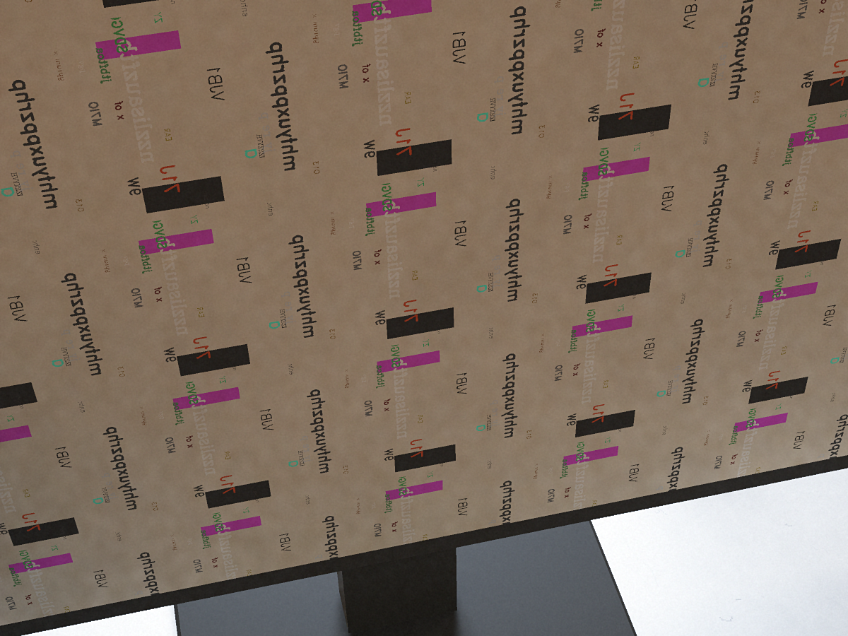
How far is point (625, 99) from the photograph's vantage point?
49.3 cm

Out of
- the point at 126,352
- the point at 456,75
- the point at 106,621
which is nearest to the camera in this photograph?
the point at 456,75

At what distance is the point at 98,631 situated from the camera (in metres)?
0.71

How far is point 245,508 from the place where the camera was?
59.7 centimetres

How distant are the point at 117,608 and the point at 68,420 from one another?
0.407ft

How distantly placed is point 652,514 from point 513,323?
0.24 m

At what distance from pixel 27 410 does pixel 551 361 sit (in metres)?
0.21

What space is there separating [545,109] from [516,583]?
12.02 inches

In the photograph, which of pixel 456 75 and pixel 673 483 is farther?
pixel 673 483

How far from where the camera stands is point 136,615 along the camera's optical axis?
717 millimetres

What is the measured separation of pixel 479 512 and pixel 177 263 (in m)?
0.21

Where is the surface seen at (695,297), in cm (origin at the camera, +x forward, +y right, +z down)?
(57.1, 11.0, -0.8)

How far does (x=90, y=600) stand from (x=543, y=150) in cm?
28.6

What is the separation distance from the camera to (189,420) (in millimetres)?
553

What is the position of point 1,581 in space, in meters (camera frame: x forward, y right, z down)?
(0.593, -0.177, 0.111)

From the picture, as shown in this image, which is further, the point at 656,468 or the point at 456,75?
the point at 656,468

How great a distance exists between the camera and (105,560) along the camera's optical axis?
599 millimetres

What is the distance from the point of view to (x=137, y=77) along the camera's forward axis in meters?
0.44

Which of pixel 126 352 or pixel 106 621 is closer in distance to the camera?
pixel 126 352

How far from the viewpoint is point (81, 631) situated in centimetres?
71.1

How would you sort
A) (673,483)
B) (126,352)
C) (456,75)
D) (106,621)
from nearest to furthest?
1. (456,75)
2. (126,352)
3. (673,483)
4. (106,621)

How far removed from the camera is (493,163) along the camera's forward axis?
1.639 ft

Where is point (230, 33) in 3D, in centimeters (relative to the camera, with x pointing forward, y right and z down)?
(44.0, -6.0, -8.9)
